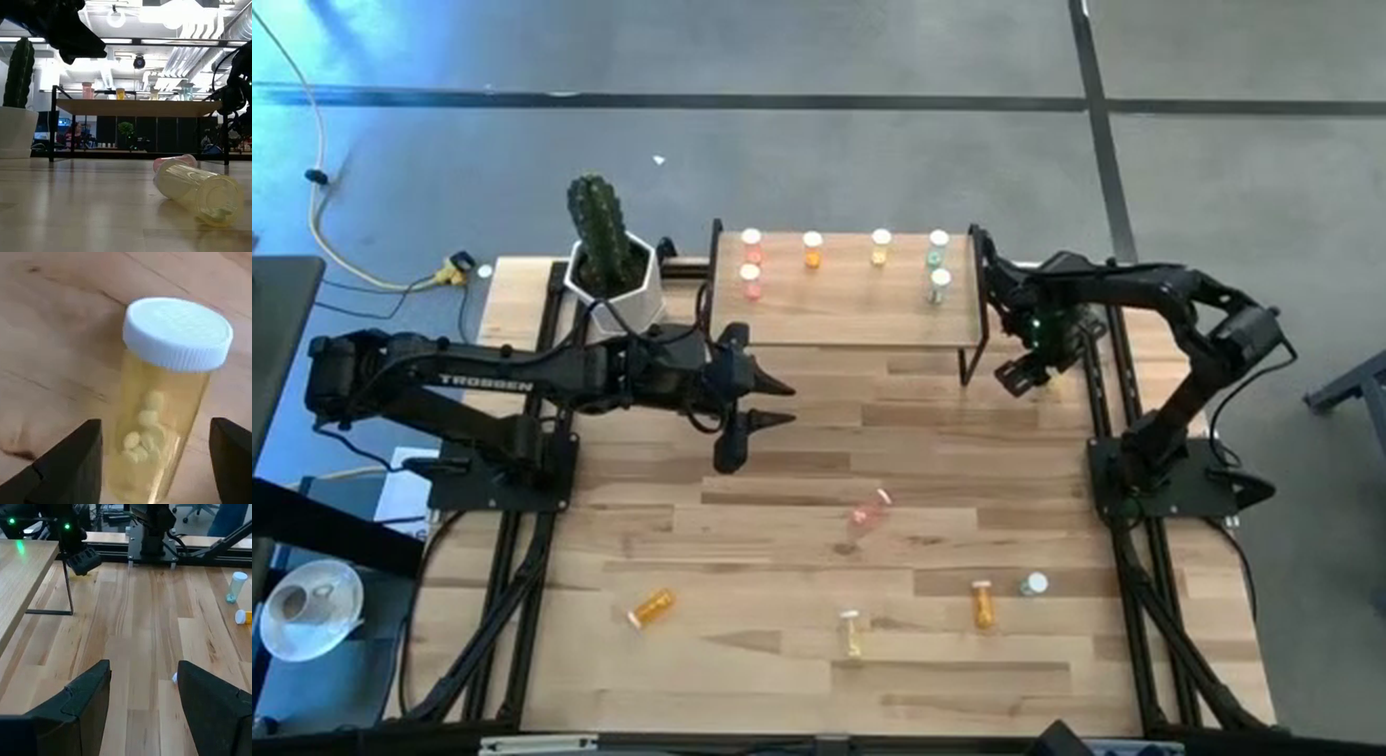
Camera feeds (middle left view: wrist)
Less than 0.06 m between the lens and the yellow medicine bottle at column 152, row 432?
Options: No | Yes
No
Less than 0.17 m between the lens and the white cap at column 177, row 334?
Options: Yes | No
Yes
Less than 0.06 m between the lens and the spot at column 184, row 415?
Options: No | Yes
No
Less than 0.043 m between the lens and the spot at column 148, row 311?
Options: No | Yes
No
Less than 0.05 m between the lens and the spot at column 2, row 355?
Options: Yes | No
No
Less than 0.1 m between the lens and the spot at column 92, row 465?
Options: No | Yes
Yes
